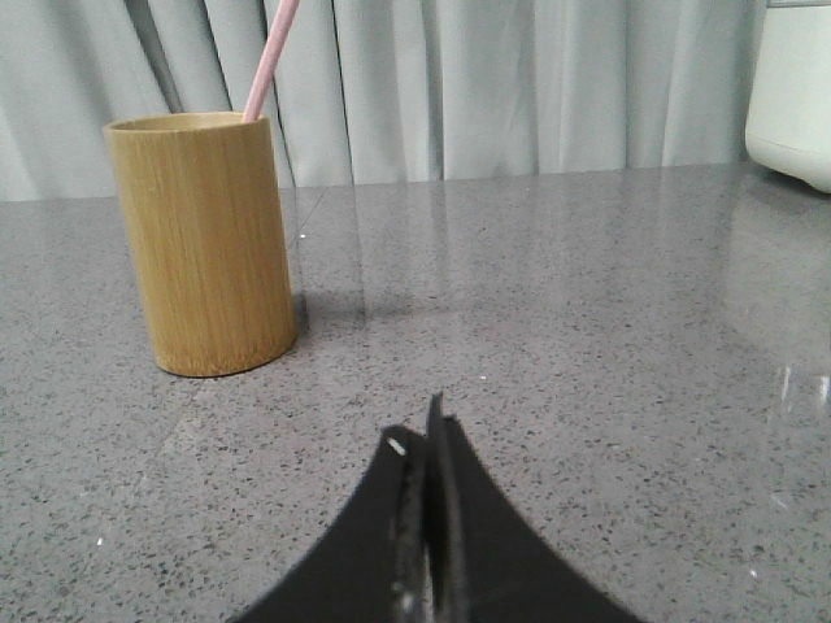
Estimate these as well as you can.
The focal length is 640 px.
sideways and vertical correction to aim the gripper at the chopstick in centimeters? Answer: 7.2 centimeters left; 6.9 centimeters up
Hey, is the holder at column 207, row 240 within 10 centimeters of your fingertips right now? Answer: No
If the end effector travels 10 centimeters straight along where it's pointed, does it stop short of the chopstick? Answer: Yes
